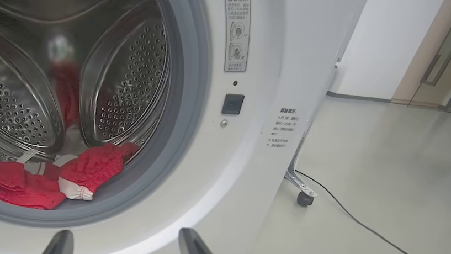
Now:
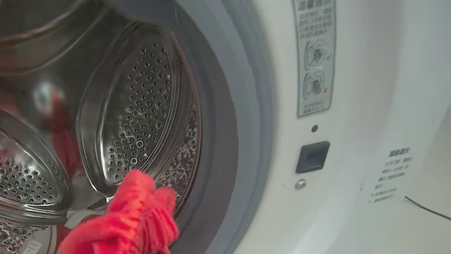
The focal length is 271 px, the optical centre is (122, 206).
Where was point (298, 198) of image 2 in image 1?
[221, 134]
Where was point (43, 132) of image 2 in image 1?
[50, 80]
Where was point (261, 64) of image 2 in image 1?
[205, 28]
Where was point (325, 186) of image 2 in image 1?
[239, 125]
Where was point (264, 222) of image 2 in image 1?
[199, 145]
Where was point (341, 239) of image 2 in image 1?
[249, 172]
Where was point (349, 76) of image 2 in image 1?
[256, 50]
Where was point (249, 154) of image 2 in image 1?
[193, 86]
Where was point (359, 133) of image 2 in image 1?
[260, 90]
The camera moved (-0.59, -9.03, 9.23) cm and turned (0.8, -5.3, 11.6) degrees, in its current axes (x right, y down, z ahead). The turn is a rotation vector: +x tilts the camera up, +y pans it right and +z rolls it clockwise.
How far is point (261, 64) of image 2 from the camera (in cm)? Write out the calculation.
In image 1: (205, 28)
Lens distortion: small
Without the rotation = (205, 28) rotated by (-0.8, 5.3, -11.6) degrees = (194, 13)
Shift in x = 194 − 261 = -67 px
Pixels from centre = 194 − 122 = 72 px
Depth = (focal length × move right − pixels from centre × move ahead) / shift = (271 × (-0.59) − 72 × 9.23) / (-67) = (-159.89 − 664.56) / (-67) = -824.45 / (-67) = 12.3 cm
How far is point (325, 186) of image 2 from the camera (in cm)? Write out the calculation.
In image 1: (239, 125)
Lens distortion: small
Without the rotation = (239, 125) rotated by (-0.8, 5.3, -11.6) degrees = (250, 100)
Shift in y = 100 − 186 = -86 px
Pixels from centre = 100 − 206 = -106 px
Depth = (focal length × move down − pixels from centre × move ahead) / shift = (271 × (-9.03) − (-106) × 9.23) / (-86) = (-2447.13 − (-978.38)) / (-86) = -1468.75 / (-86) = 17.1 cm
